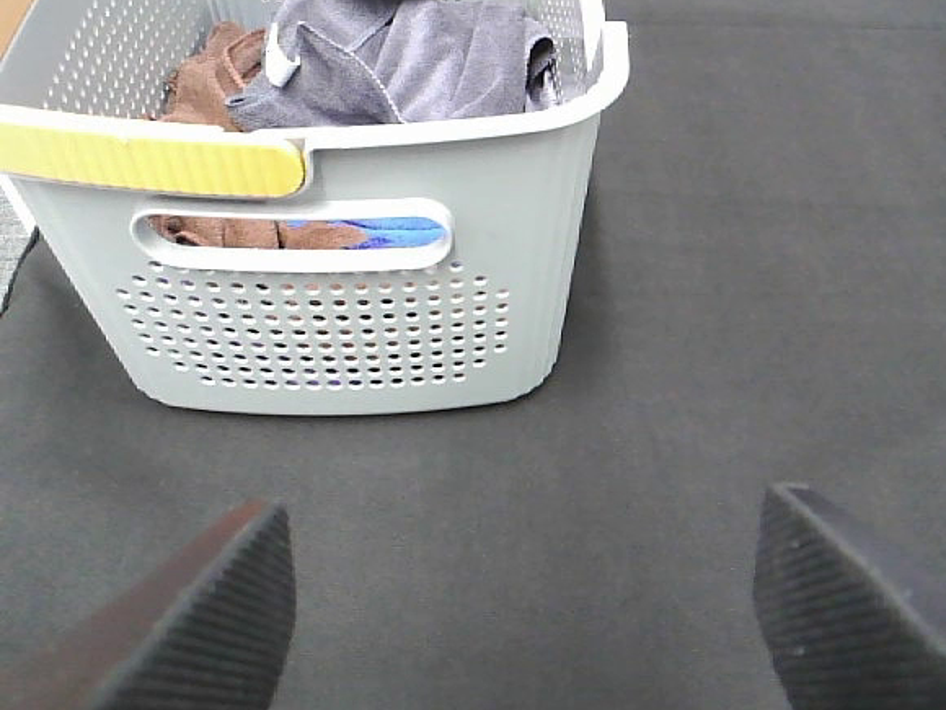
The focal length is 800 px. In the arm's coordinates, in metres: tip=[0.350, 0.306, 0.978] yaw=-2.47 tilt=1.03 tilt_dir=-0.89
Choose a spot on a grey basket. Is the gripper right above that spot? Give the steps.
Grey basket: pixel (325, 323)
Where the gripper would land: below the picture
Gap right in the picture ~ -0.086 m
Gap up in the picture ~ 0.184 m
Picture right, in the arm's axes = (cos(yaw), sin(yaw)) = (cos(-2.47), sin(-2.47)) = (-0.783, -0.622)
Picture up, in the arm's axes = (-sin(yaw), cos(yaw)) = (0.622, -0.783)
Move = gap right * picture right + gap up * picture up = -0.086 * (-0.783, -0.622) + 0.184 * (0.622, -0.783) = (0.182, -0.091) m
New position = tip + move = (0.350, 0.306) + (0.182, -0.091) = (0.532, 0.215) m
Distance to move = sqrt(0.182**2 + (-0.091)**2) = 0.203 m
Lined up (within 0.02 m)? 0.203 >= 0.02, so no
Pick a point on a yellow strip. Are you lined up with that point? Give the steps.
Yellow strip: pixel (147, 155)
Where the gripper would land: below the picture
Gap right in the picture ~ -0.127 m
Gap up in the picture ~ 0.173 m
Picture right, in the arm's axes = (cos(yaw), sin(yaw)) = (cos(-2.47), sin(-2.47)) = (-0.783, -0.622)
Picture up, in the arm's axes = (-sin(yaw), cos(yaw)) = (0.622, -0.783)
Move = gap right * picture right + gap up * picture up = -0.127 * (-0.783, -0.622) + 0.173 * (0.622, -0.783) = (0.207, -0.056) m
New position = tip + move = (0.350, 0.306) + (0.207, -0.056) = (0.557, 0.250) m
Distance to move = sqrt(0.207**2 + (-0.056)**2) = 0.214 m
Lined up (within 0.02 m)? 0.214 >= 0.02, so no
